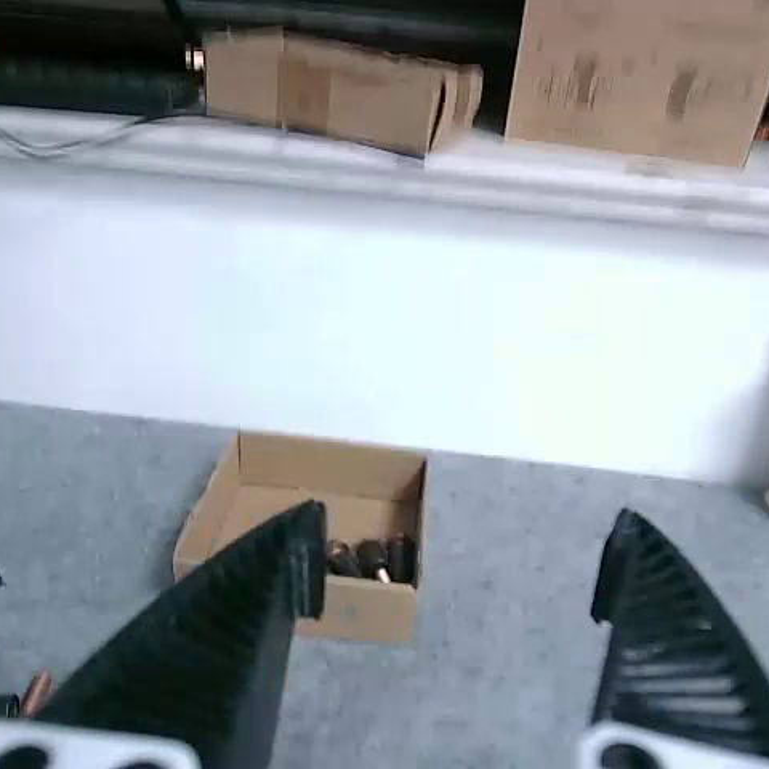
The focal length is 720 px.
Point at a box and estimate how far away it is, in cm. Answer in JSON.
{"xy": [406, 104], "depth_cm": 49.1}
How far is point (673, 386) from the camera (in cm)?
61.6
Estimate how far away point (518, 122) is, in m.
0.56
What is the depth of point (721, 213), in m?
0.53
